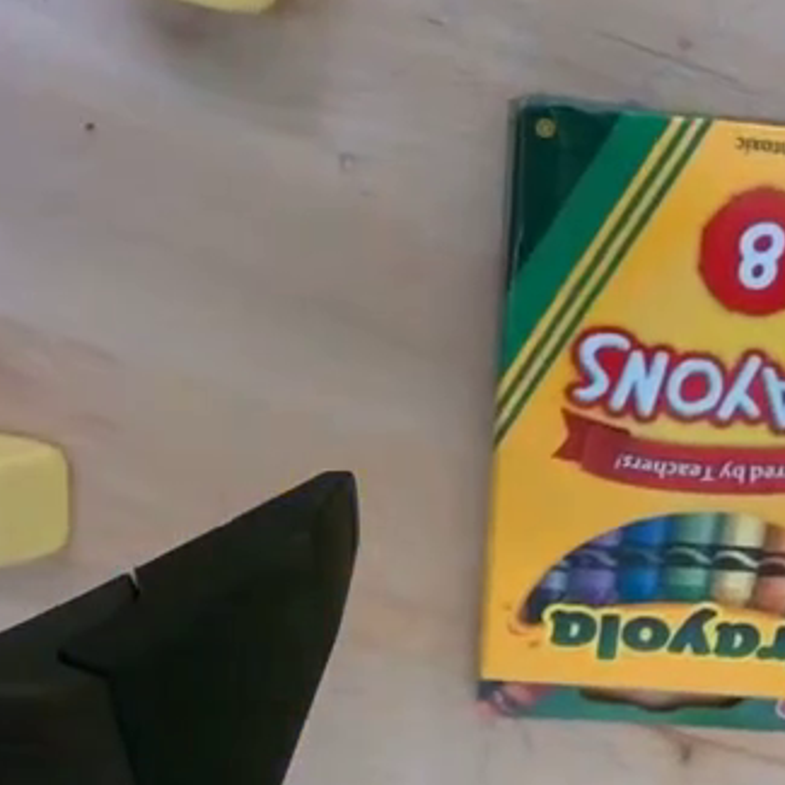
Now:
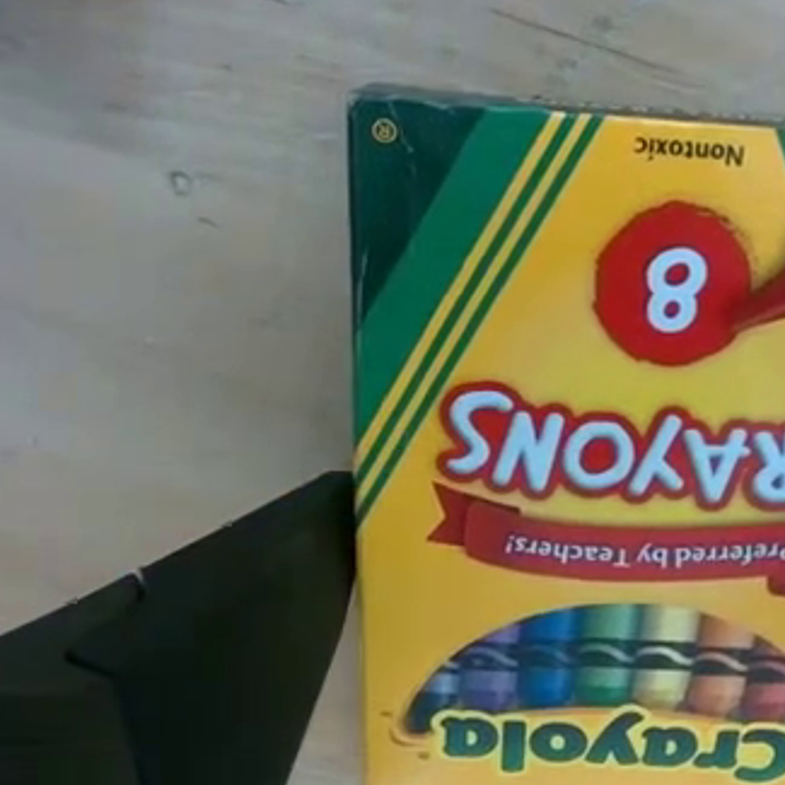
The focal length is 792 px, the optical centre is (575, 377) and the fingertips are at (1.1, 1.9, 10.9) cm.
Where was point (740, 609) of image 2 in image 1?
out of view
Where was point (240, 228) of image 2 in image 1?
[393, 200]
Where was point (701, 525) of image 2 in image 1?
[772, 447]
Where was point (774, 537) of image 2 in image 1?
out of view
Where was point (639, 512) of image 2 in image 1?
[724, 435]
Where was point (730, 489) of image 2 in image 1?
out of view
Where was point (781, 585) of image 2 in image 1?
out of view
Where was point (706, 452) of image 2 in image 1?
[779, 387]
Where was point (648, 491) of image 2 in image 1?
[732, 418]
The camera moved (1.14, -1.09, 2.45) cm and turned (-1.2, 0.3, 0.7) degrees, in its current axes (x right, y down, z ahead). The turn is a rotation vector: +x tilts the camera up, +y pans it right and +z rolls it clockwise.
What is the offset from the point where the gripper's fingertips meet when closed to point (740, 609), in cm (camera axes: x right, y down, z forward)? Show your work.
Match in image 1: out of view, so can't triangulate
Estimated depth ~ 9.8 cm
Right of the camera = (x - centre x) * depth / focal length = (740 - 575) * 9.8 / 792 = 2.0 cm
Down from the camera = (y - centre y) * depth / focal length = (609 - 377) * 9.8 / 792 = 2.9 cm
Offset = (right, down, depth) - fingertips = (2.0, 2.9, 9.8) - (1.1, 1.9, 10.9) = (0.9, 1.0, -1.1) cm
Between the fingers? yes
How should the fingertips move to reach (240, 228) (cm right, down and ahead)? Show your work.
Match in image 1: (393, 200)
Lens distortion: small
With the camera's turn undone = (393, 200) rotated by (1.2, -0.3, -0.7) degrees = (385, 185)
Parallax in x = 385 - 240 = 145 px
Pixels from centre = 385 - 575 = -190 px
Depth = (focal length * move right - pixels from centre * move ahead) / parallax = (792 * 1.14 - (-190) * 2.45) / 145 = (902.88 - (-465.5)) / 145 = 1368.38 / 145 = 9.4 cm
Right of the camera = (x - centre x) * depth / focal length = (240 - 575) * 9.4 / 792 = -4.0 cm
Down from the camera = (y - centre y) * depth / focal length = (228 - 377) * 9.4 / 792 = -1.8 cm
Offset = (right, down, depth) - fingertips = (-4.0, -1.8, 9.4) - (1.1, 1.9, 10.9) = (-5.1, -3.7, -1.5) cm
Between the fingers? no
